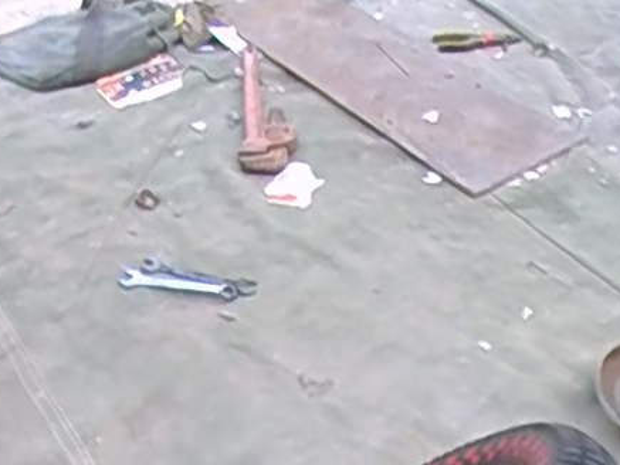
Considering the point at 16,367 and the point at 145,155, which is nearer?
the point at 16,367

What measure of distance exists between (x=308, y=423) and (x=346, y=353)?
0.11 metres

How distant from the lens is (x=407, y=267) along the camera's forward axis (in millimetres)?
1129

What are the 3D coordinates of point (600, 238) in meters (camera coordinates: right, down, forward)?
(0.398, 0.009, 1.204)

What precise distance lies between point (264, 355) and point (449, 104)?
0.58m

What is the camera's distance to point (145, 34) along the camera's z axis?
146.0 cm

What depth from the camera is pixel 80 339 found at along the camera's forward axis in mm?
1059

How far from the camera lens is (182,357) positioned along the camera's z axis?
39.99 inches

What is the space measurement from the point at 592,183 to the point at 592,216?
70 millimetres

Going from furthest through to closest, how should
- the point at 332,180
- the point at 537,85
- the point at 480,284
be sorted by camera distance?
1. the point at 537,85
2. the point at 332,180
3. the point at 480,284

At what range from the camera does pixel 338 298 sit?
3.617ft

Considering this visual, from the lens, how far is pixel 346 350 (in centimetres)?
104.7

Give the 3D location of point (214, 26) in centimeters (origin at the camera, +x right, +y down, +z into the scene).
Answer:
(-16.3, -35.3, 150.1)

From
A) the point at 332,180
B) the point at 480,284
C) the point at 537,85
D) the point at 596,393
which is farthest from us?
the point at 537,85

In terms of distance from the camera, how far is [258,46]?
4.921 ft

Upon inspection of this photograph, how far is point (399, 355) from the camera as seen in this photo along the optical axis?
103.8 centimetres

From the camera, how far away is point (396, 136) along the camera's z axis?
134.6 centimetres

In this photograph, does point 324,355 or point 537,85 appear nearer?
point 324,355

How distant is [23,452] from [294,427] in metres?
0.29

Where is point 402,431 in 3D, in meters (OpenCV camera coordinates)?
(0.102, 0.220, 0.970)

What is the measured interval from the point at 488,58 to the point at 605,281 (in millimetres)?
530

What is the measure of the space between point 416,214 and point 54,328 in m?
0.50

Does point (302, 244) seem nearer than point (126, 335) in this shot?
No
